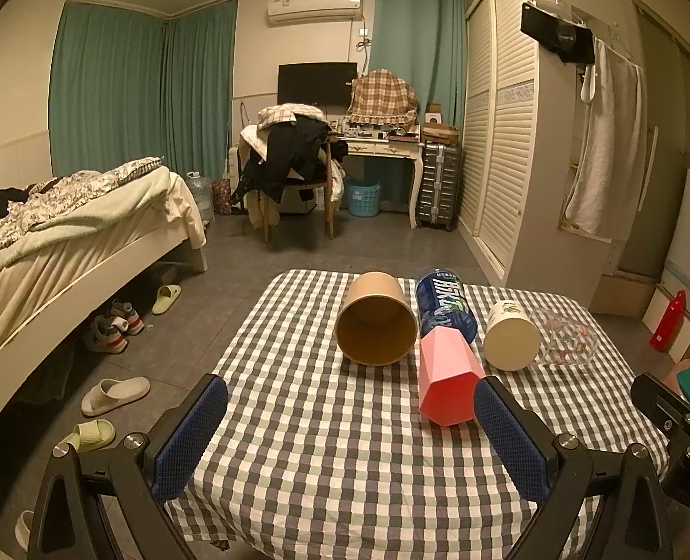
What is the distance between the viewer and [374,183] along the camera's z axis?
2.54 metres

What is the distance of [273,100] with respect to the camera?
248.2cm

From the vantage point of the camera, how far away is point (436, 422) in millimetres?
244

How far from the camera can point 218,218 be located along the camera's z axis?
8.419 feet

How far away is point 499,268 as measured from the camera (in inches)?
58.74

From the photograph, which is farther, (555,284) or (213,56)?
(213,56)

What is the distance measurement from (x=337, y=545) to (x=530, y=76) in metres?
1.79

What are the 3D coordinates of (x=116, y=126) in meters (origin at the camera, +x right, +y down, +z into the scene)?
(-2.264, -1.547, 2.038)

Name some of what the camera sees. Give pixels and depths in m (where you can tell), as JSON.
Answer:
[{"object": "bed", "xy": [68, 231]}, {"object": "blue drink bottle", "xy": [443, 302], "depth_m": 0.328}, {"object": "brown paper cup", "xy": [376, 319], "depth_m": 0.373}, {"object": "faceted pink cup", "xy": [447, 377], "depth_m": 0.232}, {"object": "checked table", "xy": [340, 451], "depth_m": 0.225}, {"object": "clear glass", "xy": [565, 339]}]

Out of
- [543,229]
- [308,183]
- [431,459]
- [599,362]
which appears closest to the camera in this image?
[431,459]

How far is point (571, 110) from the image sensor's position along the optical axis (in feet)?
2.89

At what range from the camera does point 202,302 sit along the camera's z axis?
4.441ft

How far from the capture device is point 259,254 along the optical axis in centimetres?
188.4

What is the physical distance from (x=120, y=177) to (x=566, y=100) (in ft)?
6.37

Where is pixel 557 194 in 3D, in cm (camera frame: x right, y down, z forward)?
(95.8, -39.9, 107.3)

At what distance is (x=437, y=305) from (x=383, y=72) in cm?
264.8

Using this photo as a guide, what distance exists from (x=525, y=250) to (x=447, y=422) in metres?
1.27

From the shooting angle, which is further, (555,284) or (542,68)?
(555,284)
